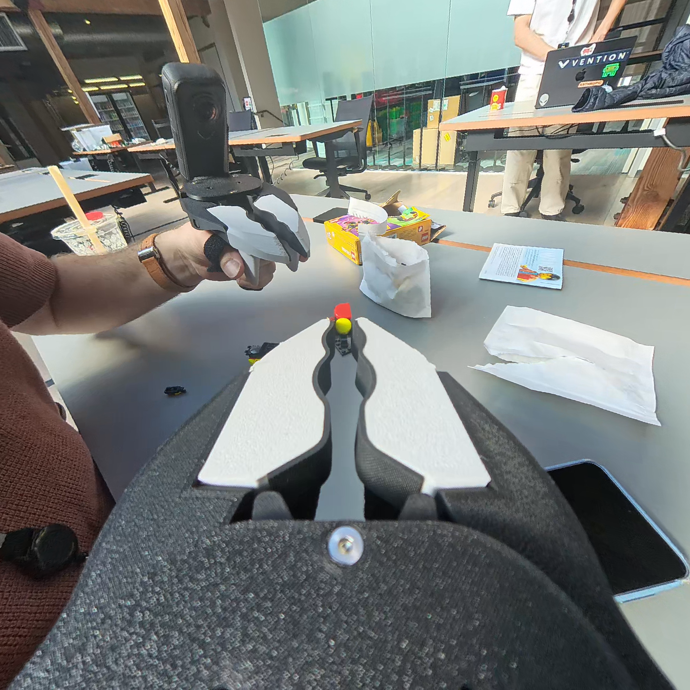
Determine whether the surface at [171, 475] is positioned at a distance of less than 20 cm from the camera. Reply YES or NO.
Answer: YES
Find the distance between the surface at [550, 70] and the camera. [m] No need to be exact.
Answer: approx. 1.35 m
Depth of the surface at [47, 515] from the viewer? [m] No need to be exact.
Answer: approx. 0.20 m
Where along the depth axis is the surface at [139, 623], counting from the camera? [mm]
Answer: approx. 41 mm
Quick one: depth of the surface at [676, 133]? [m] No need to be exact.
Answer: approx. 1.11 m
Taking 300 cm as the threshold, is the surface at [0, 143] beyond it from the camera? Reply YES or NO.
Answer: YES
